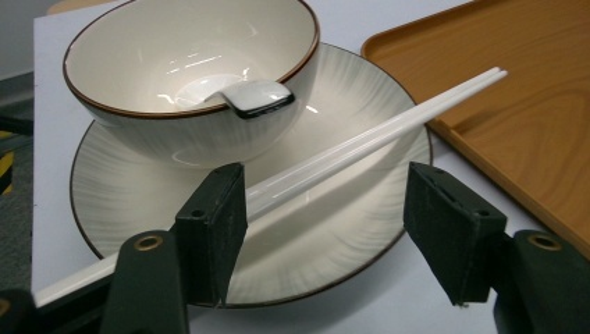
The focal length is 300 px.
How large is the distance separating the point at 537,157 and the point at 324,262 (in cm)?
14.4

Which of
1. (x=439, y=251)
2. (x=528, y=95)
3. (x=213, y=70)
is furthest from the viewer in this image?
(x=528, y=95)

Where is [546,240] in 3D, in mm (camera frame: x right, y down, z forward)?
(53, 15, 63)

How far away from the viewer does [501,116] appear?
0.197 metres

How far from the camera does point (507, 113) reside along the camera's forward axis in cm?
19.9

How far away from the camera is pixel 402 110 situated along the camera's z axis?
171mm

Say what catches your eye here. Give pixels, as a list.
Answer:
- chopsticks (362, 144)

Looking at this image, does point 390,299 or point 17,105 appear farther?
point 17,105

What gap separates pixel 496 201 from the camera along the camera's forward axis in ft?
0.530

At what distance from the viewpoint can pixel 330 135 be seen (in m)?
0.186

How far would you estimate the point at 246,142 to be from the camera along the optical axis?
0.410ft

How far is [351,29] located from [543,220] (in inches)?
8.23

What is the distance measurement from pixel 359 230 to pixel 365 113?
81 mm

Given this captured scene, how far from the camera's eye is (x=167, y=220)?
0.152m

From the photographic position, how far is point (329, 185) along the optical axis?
6.43 inches

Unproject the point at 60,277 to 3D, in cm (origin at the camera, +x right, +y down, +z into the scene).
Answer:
(-11.2, 5.3, 14.3)

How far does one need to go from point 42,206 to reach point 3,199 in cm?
113.2

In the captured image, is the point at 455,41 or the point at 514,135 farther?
the point at 455,41
